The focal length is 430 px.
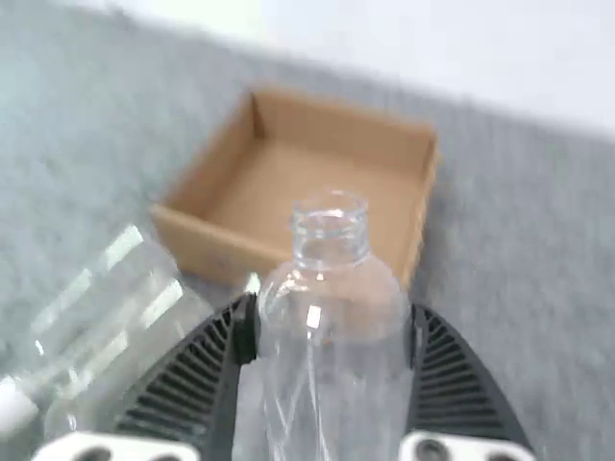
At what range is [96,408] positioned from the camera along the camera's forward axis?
238mm

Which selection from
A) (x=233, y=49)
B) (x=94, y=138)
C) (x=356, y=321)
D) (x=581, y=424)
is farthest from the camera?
(x=233, y=49)

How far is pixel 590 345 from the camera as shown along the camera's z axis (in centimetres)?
27.5

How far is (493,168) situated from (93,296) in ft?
1.059

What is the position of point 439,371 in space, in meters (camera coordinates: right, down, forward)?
(0.027, 0.031, 0.096)

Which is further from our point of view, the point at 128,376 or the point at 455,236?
the point at 455,236

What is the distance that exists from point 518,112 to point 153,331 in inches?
14.88

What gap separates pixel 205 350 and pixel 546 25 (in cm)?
39.9

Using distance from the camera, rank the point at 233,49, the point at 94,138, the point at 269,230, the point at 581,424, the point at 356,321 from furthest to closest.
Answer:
the point at 233,49 > the point at 94,138 > the point at 269,230 > the point at 581,424 > the point at 356,321

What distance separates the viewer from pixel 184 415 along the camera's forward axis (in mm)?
85

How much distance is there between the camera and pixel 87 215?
1.067ft

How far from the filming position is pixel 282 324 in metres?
0.117

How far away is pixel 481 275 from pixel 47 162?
35.4 centimetres

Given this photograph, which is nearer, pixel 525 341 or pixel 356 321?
pixel 356 321

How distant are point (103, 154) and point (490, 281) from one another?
0.325 metres

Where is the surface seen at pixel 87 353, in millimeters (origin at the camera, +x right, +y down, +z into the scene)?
(-136, 73, 258)

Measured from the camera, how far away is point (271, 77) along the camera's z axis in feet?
1.484

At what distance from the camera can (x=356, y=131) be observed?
0.344m

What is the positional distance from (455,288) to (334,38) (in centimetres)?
28.6

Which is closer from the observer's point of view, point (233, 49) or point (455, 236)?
point (455, 236)

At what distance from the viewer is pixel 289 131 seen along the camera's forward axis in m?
0.364

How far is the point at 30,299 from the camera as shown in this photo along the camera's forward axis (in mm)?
279

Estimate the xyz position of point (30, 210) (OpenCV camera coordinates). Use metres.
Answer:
(-0.215, -0.015, 0.327)
